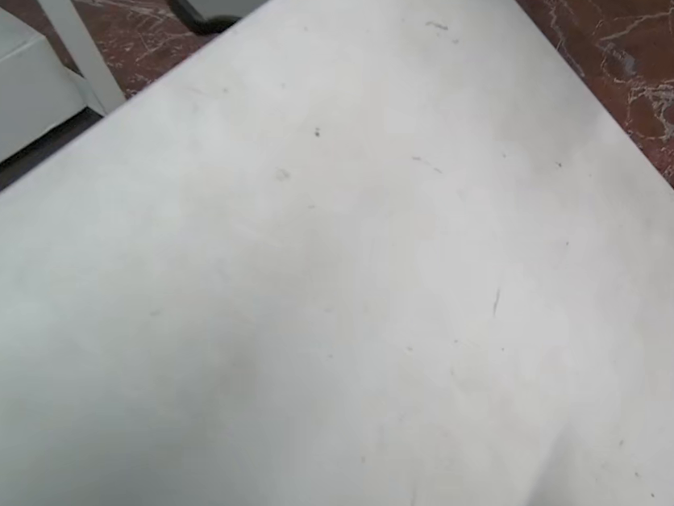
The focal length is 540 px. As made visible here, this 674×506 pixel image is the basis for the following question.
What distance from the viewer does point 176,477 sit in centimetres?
10.7

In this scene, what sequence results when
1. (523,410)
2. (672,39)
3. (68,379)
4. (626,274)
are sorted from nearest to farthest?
1. (68,379)
2. (523,410)
3. (626,274)
4. (672,39)

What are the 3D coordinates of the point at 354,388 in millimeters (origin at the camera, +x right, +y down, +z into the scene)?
(5, 27, 122)

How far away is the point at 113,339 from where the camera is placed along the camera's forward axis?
0.110 metres

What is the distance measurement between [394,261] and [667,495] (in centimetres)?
10.5

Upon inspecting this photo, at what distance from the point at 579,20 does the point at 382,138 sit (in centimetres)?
28.0

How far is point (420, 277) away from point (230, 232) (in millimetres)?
45

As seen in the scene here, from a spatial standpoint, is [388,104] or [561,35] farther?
[561,35]

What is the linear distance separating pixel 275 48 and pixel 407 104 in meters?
0.036

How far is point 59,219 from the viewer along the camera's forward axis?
11.4cm

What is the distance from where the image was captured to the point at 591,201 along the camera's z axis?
16.4 cm

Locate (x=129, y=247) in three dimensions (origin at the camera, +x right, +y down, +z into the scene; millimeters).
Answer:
(-38, -1, 116)

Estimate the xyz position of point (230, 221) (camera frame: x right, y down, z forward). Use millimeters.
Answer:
(-21, -7, 124)

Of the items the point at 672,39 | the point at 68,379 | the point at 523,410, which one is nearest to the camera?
the point at 68,379

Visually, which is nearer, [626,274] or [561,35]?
[626,274]

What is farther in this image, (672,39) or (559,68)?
(672,39)

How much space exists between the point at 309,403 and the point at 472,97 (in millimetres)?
94

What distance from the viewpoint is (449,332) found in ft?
0.439

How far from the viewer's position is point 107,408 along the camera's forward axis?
0.107m

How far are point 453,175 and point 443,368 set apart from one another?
50 millimetres

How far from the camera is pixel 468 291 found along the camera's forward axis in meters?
0.139

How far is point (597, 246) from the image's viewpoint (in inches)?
6.28

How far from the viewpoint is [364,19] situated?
0.150 m
